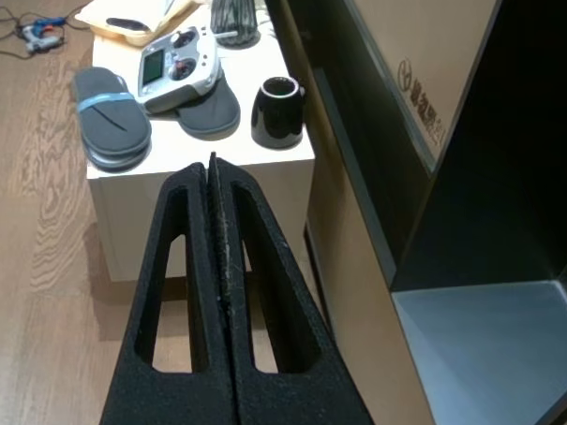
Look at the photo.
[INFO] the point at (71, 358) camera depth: 116.5 centimetres
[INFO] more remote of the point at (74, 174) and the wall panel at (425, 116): the point at (74, 174)
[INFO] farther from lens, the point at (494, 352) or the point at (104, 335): the point at (104, 335)
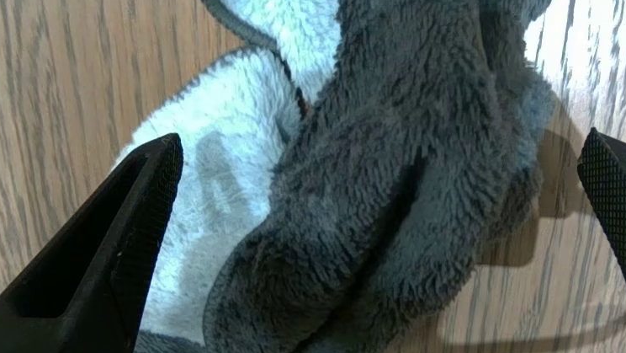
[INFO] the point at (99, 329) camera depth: 8.2 centimetres
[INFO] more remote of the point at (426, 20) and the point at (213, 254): the point at (213, 254)
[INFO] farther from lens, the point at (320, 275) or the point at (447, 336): the point at (447, 336)
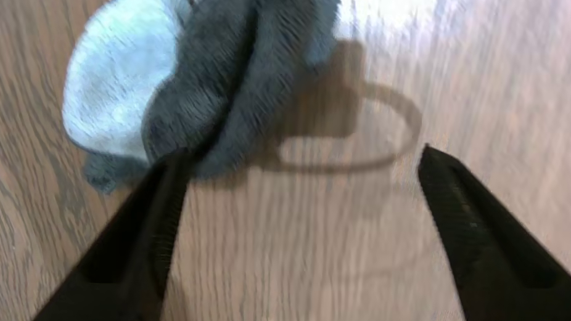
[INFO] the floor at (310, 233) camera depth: 28.4 centimetres
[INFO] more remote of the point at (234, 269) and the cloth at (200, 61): the point at (234, 269)
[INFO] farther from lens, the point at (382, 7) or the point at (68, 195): the point at (68, 195)
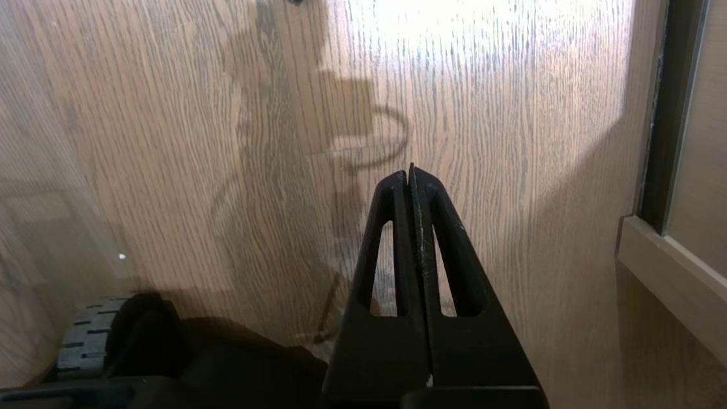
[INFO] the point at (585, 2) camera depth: 41.1 centimetres
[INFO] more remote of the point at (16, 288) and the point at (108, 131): the point at (16, 288)
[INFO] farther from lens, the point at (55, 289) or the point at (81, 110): the point at (55, 289)
